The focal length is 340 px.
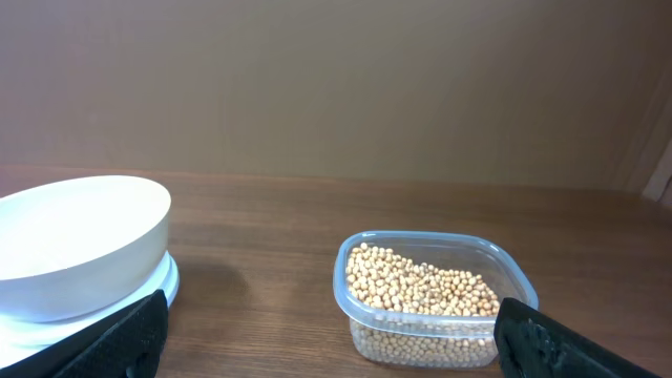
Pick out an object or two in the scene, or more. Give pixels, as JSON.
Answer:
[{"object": "scale", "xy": [128, 298]}]

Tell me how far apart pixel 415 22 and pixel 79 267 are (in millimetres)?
518

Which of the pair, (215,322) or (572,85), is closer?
(215,322)

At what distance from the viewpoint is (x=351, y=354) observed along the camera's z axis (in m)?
0.299

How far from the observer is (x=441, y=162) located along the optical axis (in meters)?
0.619

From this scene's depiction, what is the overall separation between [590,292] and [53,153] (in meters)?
0.886

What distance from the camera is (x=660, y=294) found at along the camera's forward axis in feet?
1.250

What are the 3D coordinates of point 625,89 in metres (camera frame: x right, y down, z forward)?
(0.478, -0.161, 0.550)

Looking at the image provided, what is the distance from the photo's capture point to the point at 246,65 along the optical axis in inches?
21.93

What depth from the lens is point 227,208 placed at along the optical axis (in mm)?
523

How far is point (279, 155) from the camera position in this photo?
0.626 m

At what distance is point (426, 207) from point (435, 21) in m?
0.287

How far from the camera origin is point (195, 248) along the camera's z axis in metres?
0.429

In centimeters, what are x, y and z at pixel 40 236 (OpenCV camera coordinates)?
(-29.3, 4.8, 33.8)

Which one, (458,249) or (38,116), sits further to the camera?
(38,116)

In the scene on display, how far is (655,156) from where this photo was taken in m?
0.597

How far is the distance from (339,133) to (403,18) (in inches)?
8.19
